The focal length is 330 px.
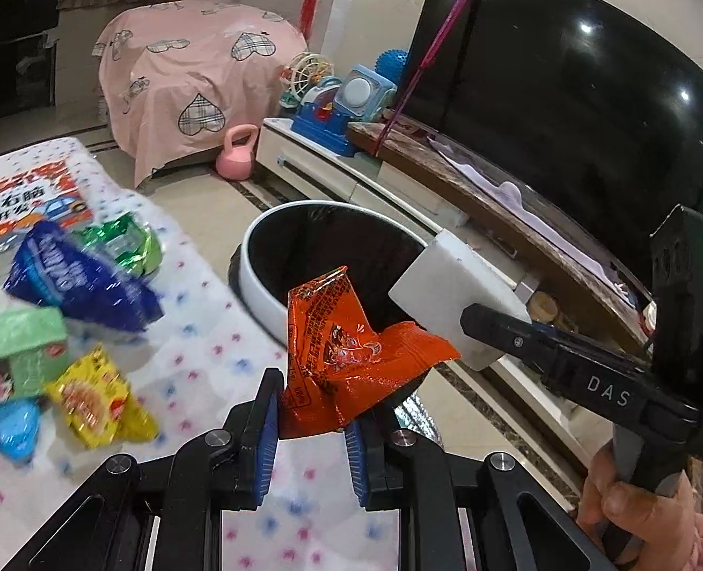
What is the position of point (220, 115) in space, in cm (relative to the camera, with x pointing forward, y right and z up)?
(117.3, -52.7, 71.9)

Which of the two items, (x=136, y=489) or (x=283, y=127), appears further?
(x=283, y=127)

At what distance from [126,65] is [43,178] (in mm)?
1417

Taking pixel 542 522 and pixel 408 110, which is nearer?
pixel 542 522

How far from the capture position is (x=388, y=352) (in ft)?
0.334

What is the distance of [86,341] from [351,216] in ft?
0.956

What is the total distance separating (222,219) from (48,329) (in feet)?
3.596

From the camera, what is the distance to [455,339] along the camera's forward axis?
0.591ft

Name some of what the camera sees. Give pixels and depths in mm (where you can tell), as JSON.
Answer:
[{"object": "table", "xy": [196, 359], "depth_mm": 202}, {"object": "white-rimmed bin", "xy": [271, 294]}]

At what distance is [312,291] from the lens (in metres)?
0.113

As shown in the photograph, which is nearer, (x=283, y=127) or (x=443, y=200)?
(x=443, y=200)

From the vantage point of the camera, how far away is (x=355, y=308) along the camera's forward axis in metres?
0.113

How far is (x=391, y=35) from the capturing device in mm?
1114

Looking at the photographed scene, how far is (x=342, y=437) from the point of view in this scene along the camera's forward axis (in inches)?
7.75

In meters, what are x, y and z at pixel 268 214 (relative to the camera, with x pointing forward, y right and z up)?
(0.306, -0.079, 0.069)

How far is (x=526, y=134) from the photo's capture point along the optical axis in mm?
828

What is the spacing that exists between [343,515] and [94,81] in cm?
355.5

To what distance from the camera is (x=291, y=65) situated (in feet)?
3.819
